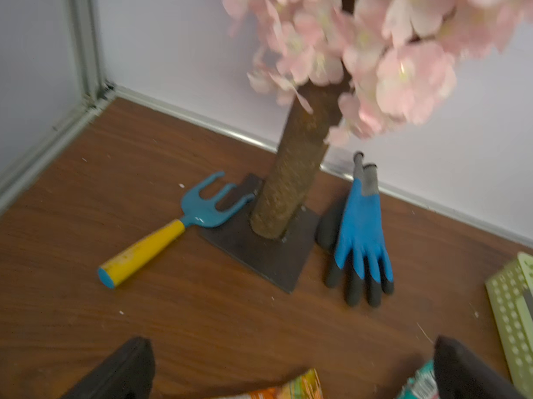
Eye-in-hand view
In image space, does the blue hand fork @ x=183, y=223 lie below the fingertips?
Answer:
no
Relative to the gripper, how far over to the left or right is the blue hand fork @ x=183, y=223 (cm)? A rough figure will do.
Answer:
14 cm left
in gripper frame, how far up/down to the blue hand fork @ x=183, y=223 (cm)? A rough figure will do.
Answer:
13 cm down
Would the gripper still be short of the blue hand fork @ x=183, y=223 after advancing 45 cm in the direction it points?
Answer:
no
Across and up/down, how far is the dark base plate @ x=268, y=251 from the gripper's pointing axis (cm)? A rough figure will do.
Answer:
3 cm left, 18 cm down
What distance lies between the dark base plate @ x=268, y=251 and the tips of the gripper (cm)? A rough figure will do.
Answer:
32 cm
